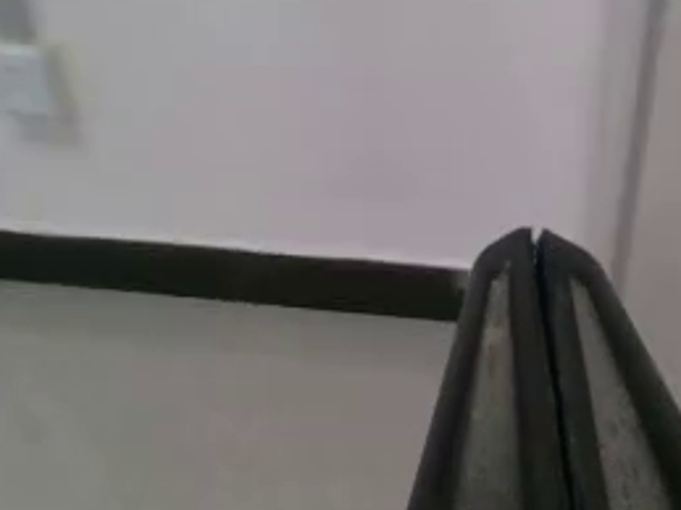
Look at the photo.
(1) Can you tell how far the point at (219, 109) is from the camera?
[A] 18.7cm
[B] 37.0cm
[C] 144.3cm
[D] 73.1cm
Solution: D
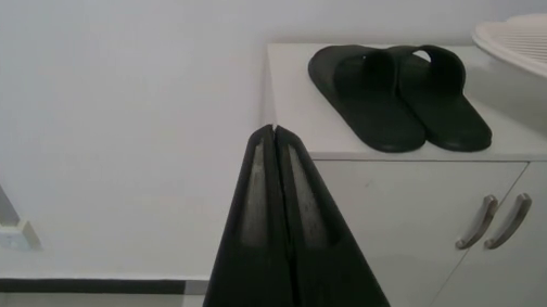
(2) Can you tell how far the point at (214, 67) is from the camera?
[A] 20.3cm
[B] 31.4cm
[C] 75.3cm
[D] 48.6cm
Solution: D
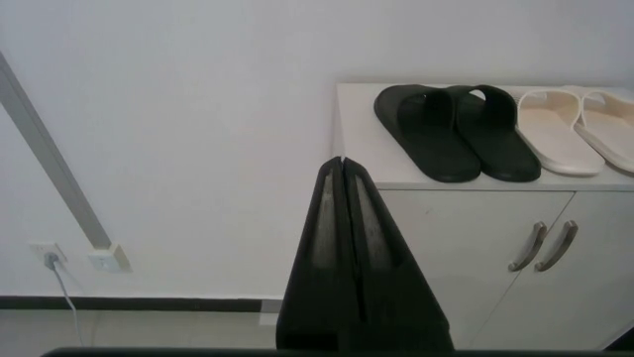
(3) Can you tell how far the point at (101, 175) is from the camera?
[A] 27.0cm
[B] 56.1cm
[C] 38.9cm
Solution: B
